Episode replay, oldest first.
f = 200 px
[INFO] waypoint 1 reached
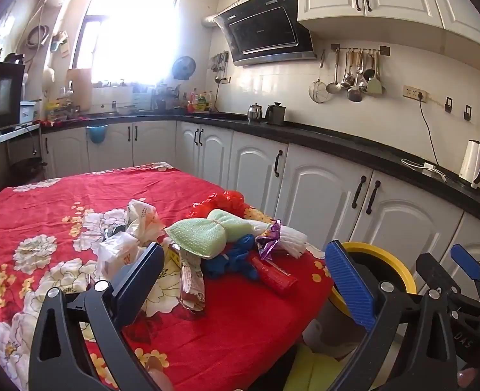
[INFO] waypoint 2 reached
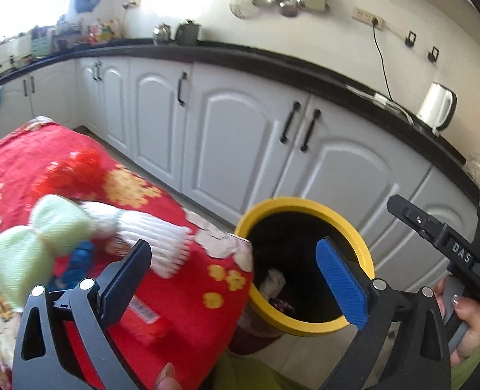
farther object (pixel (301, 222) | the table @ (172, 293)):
Pixel (301, 222)
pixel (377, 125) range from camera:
39.1 centimeters
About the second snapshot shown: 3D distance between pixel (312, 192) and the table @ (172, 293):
51.7 centimeters
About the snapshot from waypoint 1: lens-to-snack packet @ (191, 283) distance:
22.4 centimeters
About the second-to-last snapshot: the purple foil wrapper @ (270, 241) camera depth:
29.4 centimeters
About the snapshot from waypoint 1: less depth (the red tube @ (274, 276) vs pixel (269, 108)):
The red tube @ (274, 276)
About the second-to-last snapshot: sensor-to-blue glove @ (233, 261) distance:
27.1 centimeters
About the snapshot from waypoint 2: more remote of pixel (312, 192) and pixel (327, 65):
Pixel (327, 65)
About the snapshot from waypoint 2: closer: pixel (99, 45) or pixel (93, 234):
Pixel (93, 234)
